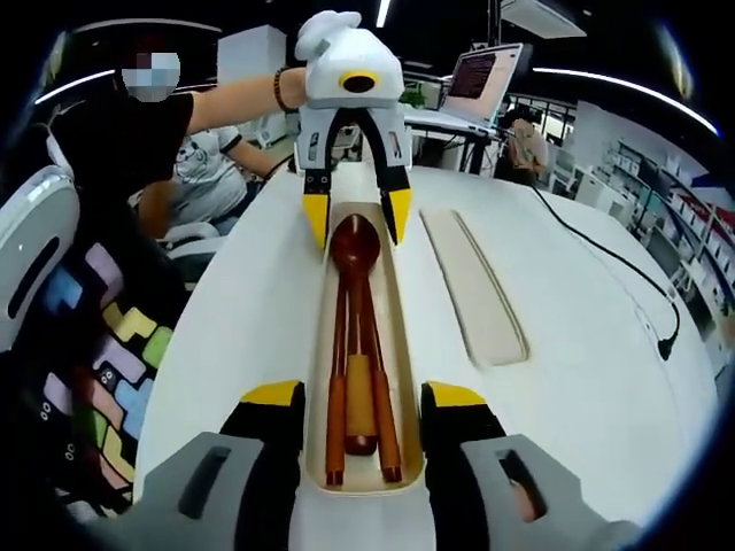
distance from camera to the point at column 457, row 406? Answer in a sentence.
Seen from the camera, the point at column 457, row 406 lies at a depth of 7.9 cm.
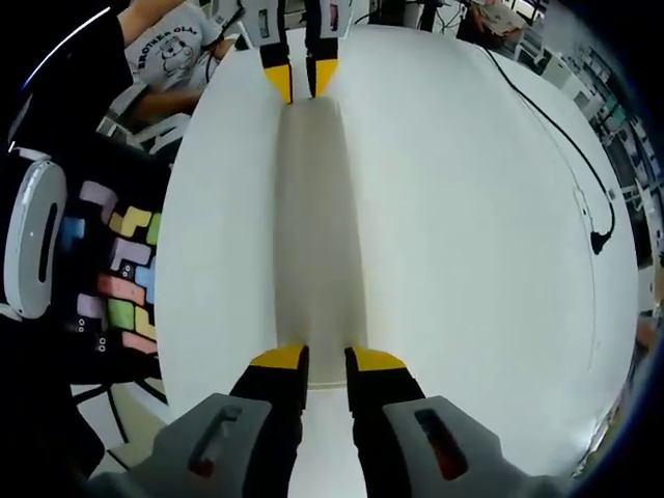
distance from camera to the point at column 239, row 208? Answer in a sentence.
Seen from the camera, the point at column 239, row 208 lies at a depth of 18.0 cm.
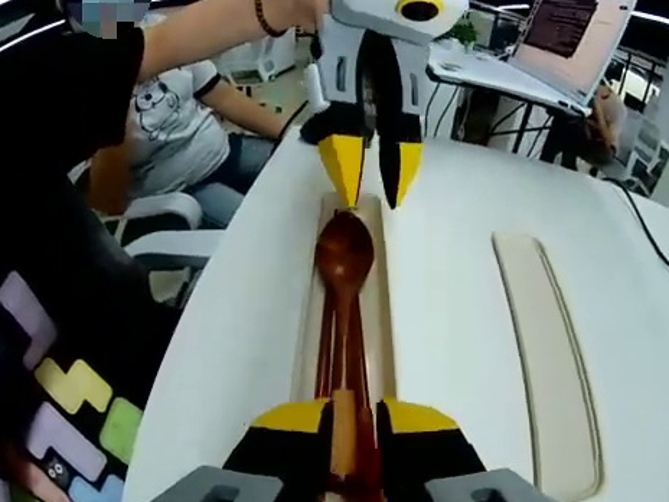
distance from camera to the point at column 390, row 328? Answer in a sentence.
Seen from the camera, the point at column 390, row 328 lies at a depth of 18.9 cm.
